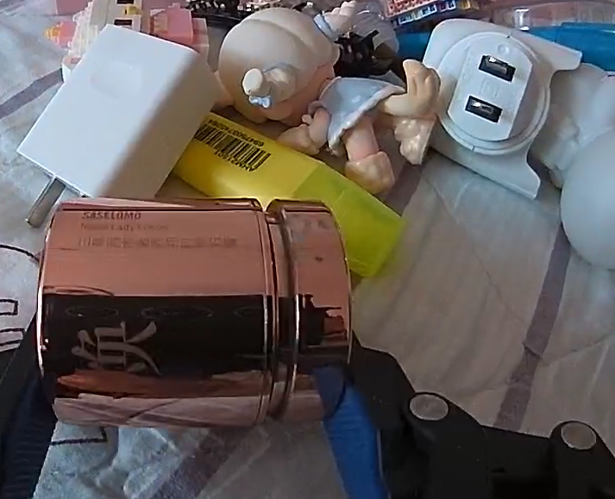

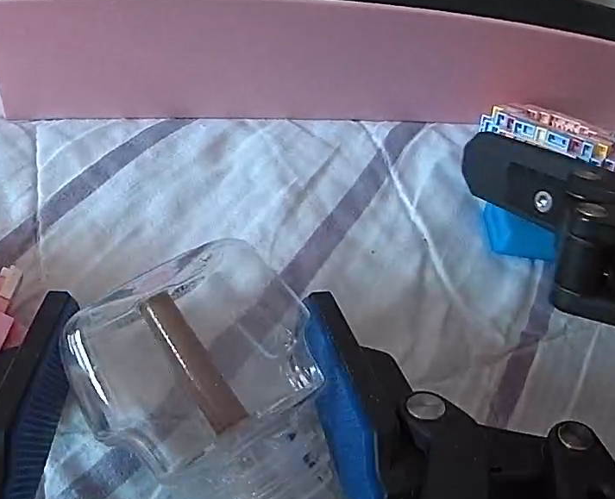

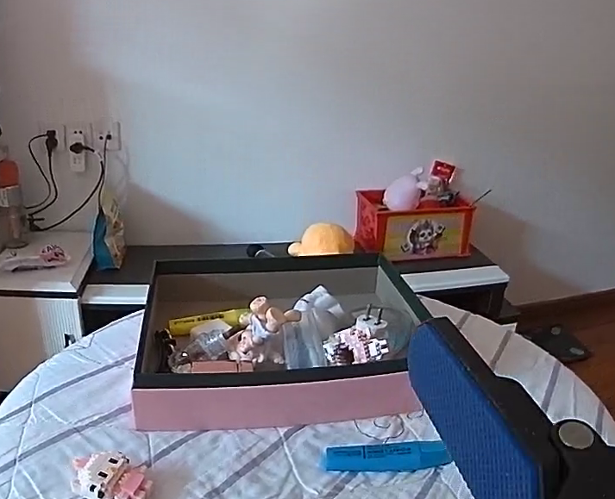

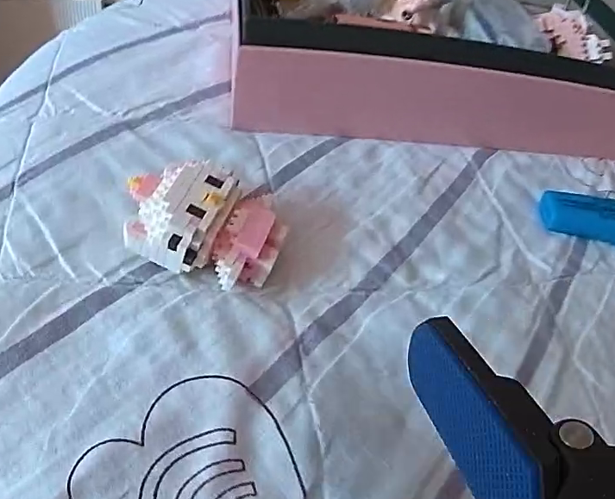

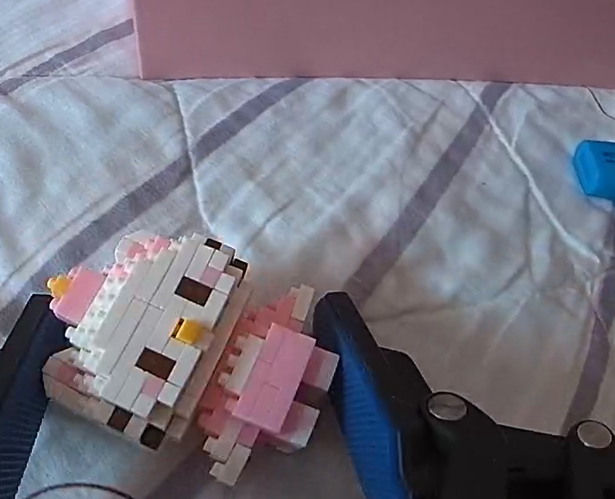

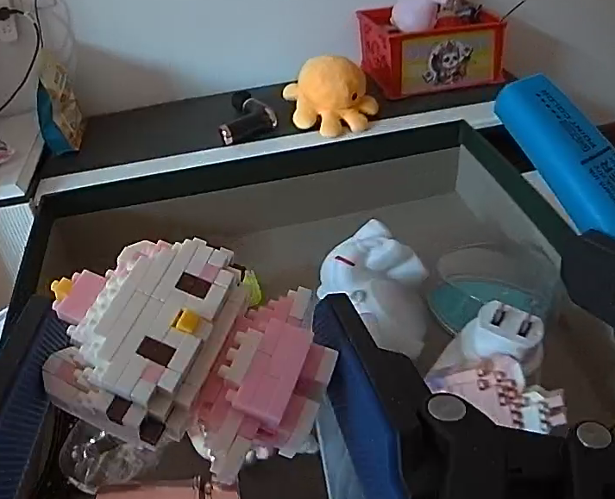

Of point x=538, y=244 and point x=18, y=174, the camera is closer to point x=538, y=244.
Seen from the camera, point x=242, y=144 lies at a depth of 41.5 in.
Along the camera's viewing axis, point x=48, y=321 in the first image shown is 2.9 in out.
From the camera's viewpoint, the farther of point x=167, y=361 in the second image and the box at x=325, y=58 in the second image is the box at x=325, y=58 in the second image.
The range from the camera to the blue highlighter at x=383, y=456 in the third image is 15.6 in.
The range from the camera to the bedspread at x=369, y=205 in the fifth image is 5.9 in.
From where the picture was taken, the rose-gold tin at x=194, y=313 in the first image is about 3.2 in away.
